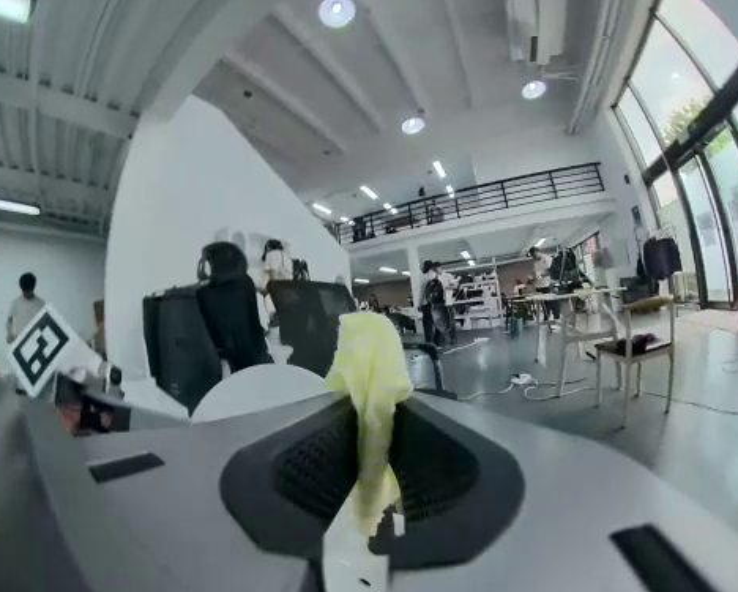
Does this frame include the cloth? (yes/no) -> yes
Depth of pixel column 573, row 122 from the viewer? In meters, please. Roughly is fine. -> 3.5 m
